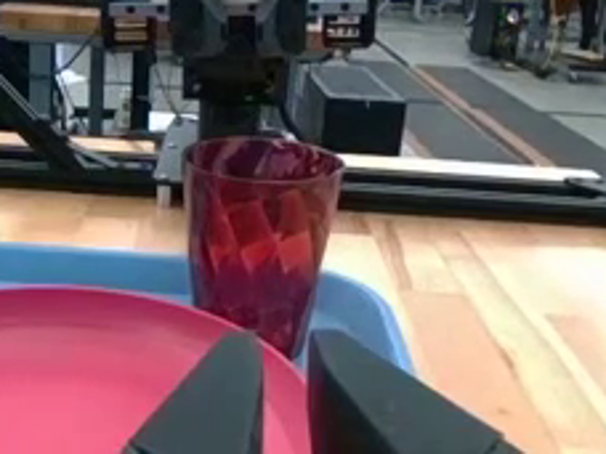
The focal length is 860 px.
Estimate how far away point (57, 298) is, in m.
0.478
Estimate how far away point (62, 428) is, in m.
0.400
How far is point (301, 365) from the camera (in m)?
0.483
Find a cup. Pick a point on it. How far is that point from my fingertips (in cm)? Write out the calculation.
Where the fingertips would meet: at (278, 371), depth ≈ 10.9 cm
Cup: at (256, 280), depth ≈ 45.1 cm
Ahead = object depth - fingertip depth = 45.1 - 10.9 = 34.2 cm
Right of the fingertips ≈ 2.1 cm
Down from the fingertips ≈ 1.0 cm
Distance = sqrt(ahead^2 + right^2 + down^2) = sqrt(34.2^2 + 2.1^2 + 1.0^2) = 34.3 cm
